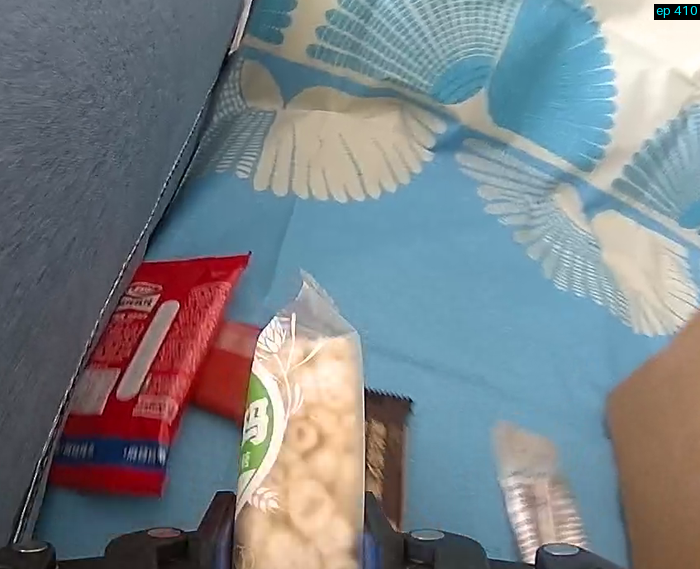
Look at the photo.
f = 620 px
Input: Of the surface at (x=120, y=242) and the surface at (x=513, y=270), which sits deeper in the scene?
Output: the surface at (x=513, y=270)
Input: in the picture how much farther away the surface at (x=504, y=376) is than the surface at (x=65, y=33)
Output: 0.175 m
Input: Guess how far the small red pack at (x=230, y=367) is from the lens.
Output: 0.270 m
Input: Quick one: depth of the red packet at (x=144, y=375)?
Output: 0.248 m
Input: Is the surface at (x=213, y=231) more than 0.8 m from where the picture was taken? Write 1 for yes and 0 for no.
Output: 0
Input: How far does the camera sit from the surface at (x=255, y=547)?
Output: 0.114 m
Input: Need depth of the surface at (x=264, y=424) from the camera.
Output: 0.130 m
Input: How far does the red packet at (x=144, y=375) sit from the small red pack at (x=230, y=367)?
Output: 0.040 m
